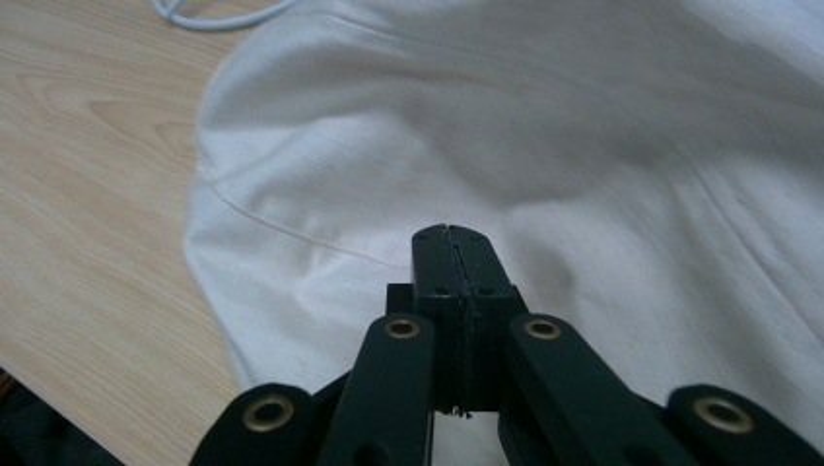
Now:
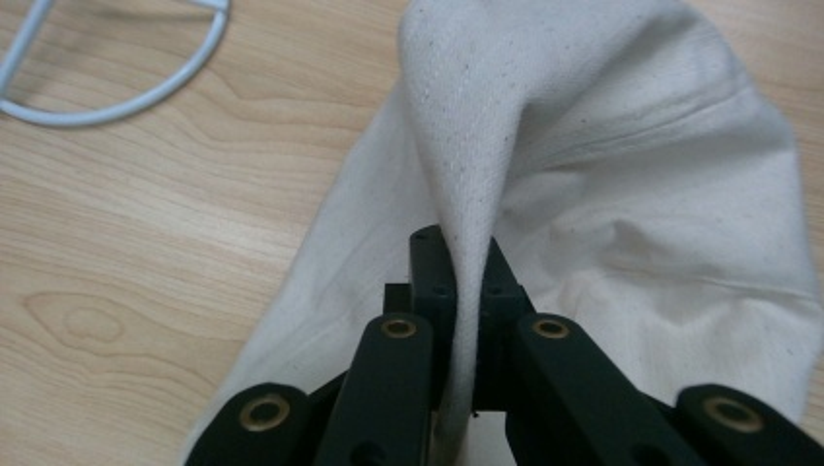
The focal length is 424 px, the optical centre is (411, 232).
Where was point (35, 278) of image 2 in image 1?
[167, 114]
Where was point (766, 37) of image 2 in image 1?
out of view
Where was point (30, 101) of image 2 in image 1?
[191, 18]
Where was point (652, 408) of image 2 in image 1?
on the gripper
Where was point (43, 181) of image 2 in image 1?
[187, 61]
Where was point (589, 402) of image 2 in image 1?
on the gripper
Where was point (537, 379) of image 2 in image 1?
on the gripper
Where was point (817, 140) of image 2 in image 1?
out of view
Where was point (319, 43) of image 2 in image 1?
out of view
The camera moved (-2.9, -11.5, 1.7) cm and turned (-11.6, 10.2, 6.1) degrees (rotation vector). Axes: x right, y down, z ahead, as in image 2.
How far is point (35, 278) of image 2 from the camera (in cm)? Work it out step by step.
Match in image 1: (167, 114)
Lens distortion: small
Without the rotation = (167, 114) rotated by (11.6, -10.2, -6.1) degrees = (6, 28)
Shift in y = 28 − 278 = -250 px
Pixels from centre = 28 − 232 = -204 px
Depth = (focal length × move down − pixels from centre × move ahead) ÷ shift = (424 × (-11.5) − (-204) × 1.7) ÷ (-250) = (-4876 − (-346.8)) ÷ (-250) = -4529.2 ÷ (-250) = 18.1 cm
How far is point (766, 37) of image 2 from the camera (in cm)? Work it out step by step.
Match in image 1: out of view, so can't triangulate
Depth by eye ≈ 22.0 cm
